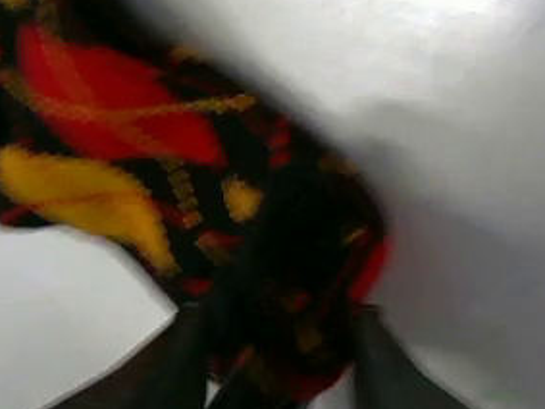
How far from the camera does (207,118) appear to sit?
0.155m

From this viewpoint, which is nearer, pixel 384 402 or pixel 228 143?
pixel 384 402

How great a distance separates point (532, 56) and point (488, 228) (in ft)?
0.115

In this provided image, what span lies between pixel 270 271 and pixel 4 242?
15.3cm

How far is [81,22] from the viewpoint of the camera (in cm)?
15.9

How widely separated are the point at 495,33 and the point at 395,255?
0.054 meters

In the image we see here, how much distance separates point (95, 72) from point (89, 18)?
1.1 centimetres

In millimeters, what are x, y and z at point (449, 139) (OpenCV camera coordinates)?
(31, -11, 133)

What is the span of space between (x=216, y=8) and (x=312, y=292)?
0.193 ft

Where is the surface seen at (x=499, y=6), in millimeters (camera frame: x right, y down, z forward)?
(35, -30, 115)

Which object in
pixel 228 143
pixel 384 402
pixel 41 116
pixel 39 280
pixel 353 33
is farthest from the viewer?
pixel 39 280

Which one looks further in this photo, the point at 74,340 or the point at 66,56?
the point at 74,340

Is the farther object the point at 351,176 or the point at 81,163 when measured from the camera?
the point at 81,163

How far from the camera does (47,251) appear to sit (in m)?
0.253

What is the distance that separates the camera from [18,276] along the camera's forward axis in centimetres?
27.8

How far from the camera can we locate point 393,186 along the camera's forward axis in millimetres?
147

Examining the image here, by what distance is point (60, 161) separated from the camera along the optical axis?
187 mm

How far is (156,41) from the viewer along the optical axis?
0.533ft

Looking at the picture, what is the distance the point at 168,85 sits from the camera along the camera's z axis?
157 millimetres

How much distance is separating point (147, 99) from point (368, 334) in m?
0.069

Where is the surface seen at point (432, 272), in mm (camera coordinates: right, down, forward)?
(33, 14, 153)

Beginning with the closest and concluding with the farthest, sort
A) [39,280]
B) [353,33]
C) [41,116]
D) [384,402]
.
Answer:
[384,402] < [353,33] < [41,116] < [39,280]

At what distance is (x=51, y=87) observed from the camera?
0.556ft
